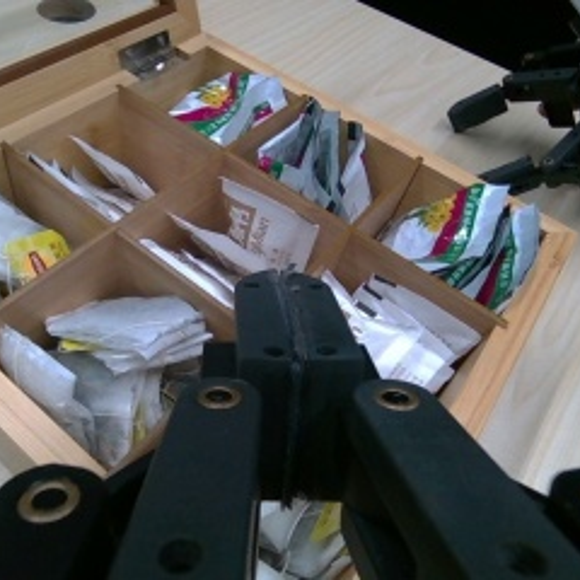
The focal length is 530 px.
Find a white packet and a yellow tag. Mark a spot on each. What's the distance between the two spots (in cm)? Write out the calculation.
White packet: at (267, 230), depth ≈ 24.0 cm
Yellow tag: at (32, 252), depth ≈ 20.8 cm
Gap in the image plane ≈ 9.6 cm
Depth gap = 24.0 - 20.8 = 3.2 cm
Distance = sqrt(gap in the image plane^2 + depth gap^2) = sqrt(9.6^2 + 3.2^2) = 10.1 cm
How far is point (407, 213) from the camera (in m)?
0.262
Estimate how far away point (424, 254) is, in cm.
23.5
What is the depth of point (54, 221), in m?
0.231
